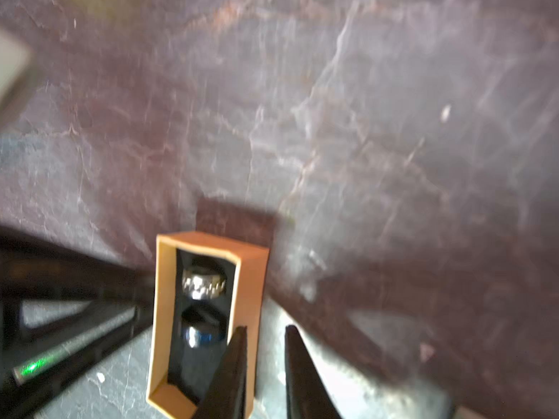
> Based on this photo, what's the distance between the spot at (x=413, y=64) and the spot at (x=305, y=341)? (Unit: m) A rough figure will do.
approx. 0.11 meters
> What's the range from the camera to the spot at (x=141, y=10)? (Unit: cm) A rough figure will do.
approx. 14 centimeters
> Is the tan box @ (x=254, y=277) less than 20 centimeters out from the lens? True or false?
true
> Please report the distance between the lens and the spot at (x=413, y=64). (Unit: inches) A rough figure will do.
approx. 4 inches
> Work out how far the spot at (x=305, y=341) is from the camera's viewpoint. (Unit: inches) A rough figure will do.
approx. 4 inches
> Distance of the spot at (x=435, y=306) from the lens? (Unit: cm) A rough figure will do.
approx. 9 centimeters
